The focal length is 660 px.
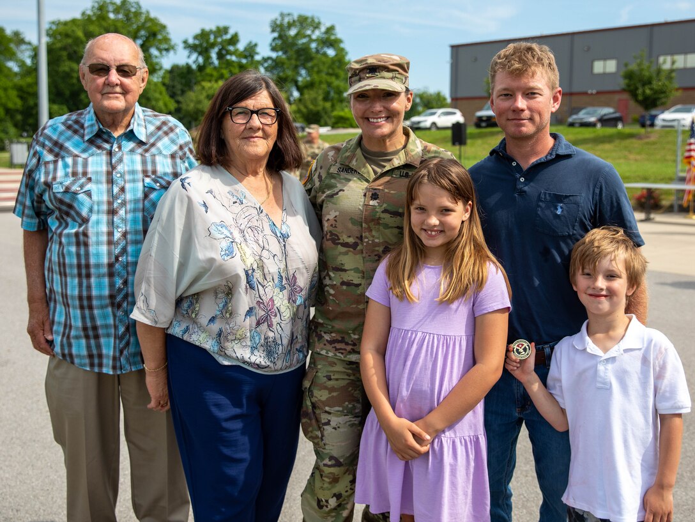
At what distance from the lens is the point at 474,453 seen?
2.50 metres

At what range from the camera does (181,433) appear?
9.07 feet

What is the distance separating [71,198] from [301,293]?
1074 mm

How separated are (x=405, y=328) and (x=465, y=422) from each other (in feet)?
1.36

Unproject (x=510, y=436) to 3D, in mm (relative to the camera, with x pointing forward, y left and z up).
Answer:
(2758, -679, -733)

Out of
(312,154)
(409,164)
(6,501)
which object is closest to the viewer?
(409,164)

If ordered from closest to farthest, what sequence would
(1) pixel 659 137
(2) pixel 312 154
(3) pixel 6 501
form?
(3) pixel 6 501 < (2) pixel 312 154 < (1) pixel 659 137

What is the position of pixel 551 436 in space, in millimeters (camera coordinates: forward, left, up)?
(2600, -803, -691)

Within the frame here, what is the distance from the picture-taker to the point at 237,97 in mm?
2639

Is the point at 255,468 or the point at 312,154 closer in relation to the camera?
the point at 255,468

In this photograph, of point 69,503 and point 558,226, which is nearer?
point 558,226

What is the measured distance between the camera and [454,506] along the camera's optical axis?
8.05 ft

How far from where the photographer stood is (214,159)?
8.79 feet

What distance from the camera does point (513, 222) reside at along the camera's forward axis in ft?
8.53

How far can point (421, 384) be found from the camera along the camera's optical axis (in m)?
2.49

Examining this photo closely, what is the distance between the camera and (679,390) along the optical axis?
228 centimetres

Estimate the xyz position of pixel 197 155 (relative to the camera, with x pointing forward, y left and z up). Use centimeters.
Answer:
(273, 62, 44)

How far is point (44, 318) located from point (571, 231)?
7.62 feet

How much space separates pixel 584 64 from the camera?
53.5 meters

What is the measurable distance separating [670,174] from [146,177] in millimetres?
21494

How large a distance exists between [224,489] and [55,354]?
39.2 inches

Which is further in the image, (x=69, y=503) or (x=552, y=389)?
(x=69, y=503)

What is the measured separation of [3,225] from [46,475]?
42.8 ft
